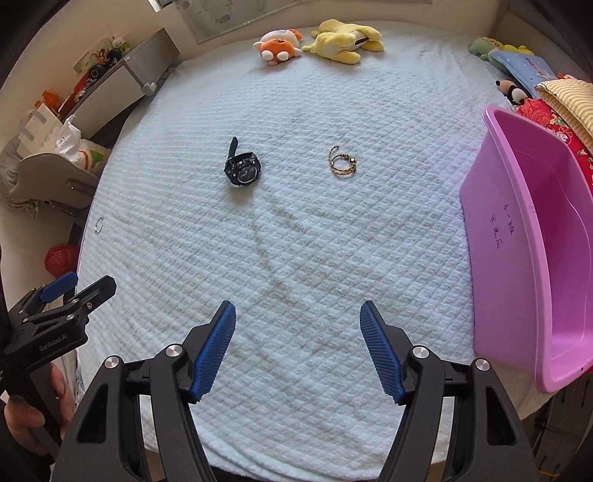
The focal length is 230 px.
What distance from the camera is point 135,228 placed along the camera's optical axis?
0.442 m

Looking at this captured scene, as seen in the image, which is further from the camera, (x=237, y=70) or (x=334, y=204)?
(x=237, y=70)

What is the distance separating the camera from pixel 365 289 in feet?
1.042

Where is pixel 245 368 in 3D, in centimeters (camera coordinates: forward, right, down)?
(31.5, -8.1, 17.8)

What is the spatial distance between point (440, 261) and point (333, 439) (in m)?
0.322

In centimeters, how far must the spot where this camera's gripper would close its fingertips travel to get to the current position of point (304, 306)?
20.2

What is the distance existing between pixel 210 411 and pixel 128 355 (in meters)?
0.229

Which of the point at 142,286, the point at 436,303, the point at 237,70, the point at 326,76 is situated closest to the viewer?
the point at 436,303

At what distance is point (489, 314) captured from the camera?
0.219m

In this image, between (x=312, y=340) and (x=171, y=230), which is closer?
(x=312, y=340)

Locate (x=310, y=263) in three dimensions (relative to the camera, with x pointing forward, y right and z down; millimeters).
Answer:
(343, 19, 16)

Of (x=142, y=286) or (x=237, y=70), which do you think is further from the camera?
(x=237, y=70)

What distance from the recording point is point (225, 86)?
550 mm

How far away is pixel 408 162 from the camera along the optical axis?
36.6cm

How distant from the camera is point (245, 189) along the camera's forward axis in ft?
1.344

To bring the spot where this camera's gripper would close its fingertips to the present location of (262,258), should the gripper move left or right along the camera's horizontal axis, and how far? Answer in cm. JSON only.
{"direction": "left", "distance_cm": 5.8}

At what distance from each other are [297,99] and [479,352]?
632 mm

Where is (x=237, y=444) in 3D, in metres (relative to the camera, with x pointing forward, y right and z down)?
(0.269, -0.101, 0.319)

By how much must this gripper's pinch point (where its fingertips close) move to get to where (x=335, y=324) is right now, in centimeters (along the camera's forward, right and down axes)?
(18.3, 5.2, 6.5)

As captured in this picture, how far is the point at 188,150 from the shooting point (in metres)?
0.480

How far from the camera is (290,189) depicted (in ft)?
1.276

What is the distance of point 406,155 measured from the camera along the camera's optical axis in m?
0.371

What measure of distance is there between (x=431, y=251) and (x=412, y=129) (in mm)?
270

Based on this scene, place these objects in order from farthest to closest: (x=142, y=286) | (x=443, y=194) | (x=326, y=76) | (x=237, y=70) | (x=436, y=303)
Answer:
(x=237, y=70) → (x=326, y=76) → (x=142, y=286) → (x=443, y=194) → (x=436, y=303)

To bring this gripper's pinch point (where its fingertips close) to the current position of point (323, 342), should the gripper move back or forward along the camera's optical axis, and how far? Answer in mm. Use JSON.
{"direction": "forward", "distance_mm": 179}

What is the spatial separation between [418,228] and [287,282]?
228 millimetres

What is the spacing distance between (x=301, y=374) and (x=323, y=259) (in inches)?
6.89
